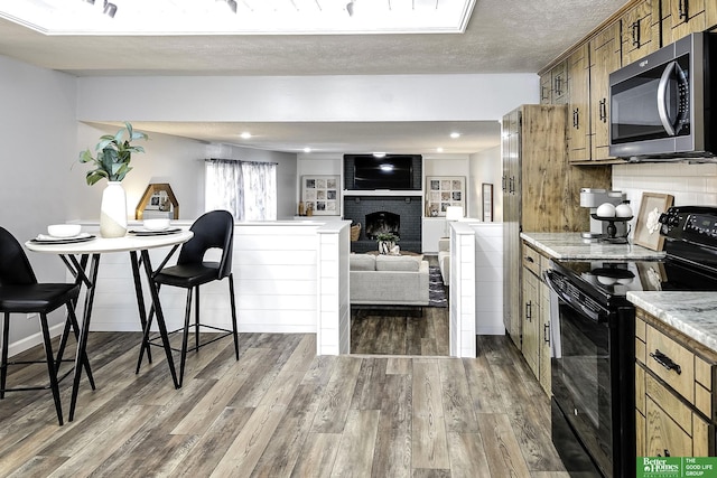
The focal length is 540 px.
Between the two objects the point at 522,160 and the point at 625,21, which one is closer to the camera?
the point at 625,21

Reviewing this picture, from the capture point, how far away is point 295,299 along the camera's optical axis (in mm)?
4652

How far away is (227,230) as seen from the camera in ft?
12.6

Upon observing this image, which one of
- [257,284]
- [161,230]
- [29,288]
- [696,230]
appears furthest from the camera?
[257,284]

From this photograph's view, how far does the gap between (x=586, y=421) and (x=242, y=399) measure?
76.0 inches

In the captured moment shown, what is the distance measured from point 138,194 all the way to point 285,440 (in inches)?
157

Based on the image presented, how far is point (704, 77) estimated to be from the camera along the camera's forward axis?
202cm

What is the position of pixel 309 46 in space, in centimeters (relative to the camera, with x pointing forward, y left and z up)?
(360, 32, 128)

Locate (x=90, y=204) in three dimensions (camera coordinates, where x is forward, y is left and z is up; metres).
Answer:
(4.93, 2.45, 0.32)

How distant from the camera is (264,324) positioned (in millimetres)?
4680

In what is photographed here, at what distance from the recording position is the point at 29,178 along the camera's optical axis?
164 inches

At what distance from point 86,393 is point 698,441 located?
10.4 ft

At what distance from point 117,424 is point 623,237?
122 inches

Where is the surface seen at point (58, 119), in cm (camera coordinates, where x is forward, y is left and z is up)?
(456, 253, 101)

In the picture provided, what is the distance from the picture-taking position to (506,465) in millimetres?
2396

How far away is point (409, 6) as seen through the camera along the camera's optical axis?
3244 mm

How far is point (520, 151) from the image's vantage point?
3.90m

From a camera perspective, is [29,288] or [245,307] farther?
[245,307]

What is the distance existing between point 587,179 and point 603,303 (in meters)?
2.22

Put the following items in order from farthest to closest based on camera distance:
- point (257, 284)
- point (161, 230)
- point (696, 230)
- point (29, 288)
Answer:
point (257, 284) → point (161, 230) → point (29, 288) → point (696, 230)

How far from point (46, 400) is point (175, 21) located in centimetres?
237

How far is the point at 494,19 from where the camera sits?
9.98ft
